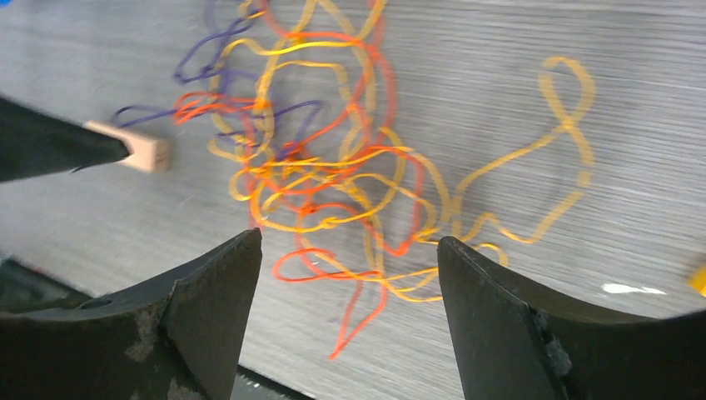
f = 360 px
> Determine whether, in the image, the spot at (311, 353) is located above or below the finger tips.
Below
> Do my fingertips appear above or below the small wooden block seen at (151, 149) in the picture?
Below
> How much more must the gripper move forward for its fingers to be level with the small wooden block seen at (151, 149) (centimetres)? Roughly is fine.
12cm
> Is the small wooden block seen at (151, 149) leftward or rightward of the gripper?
Left
